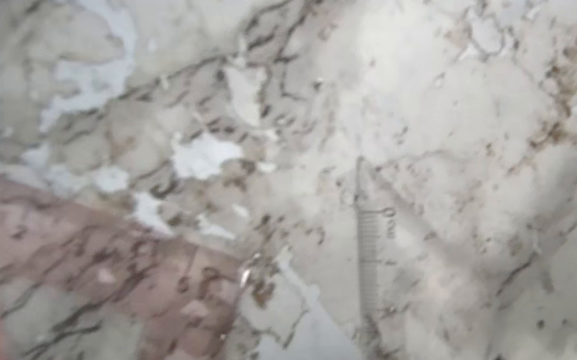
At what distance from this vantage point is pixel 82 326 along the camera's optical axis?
0.10 m

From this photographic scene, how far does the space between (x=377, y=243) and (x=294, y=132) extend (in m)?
0.03

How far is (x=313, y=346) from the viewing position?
10.0cm

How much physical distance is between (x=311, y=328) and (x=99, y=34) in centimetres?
6.9

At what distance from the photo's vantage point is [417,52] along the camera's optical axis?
0.10 m

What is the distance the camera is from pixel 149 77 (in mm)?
98

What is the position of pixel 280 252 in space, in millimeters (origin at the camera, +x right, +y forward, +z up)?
(-1, 99, -15)

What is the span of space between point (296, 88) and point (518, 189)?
0.06 m

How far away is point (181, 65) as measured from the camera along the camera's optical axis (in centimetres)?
9.9

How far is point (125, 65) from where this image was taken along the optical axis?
0.320ft

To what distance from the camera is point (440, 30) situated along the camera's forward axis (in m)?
0.10

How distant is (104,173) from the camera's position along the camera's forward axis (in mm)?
97

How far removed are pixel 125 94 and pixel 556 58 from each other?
0.10 meters

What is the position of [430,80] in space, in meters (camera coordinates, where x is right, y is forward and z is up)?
(0.033, 0.103, 0.021)

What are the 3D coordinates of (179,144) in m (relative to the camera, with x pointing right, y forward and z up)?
(-0.021, 0.098, 0.006)

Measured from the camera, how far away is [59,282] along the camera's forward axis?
9.6 centimetres

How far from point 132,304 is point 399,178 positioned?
0.06 m
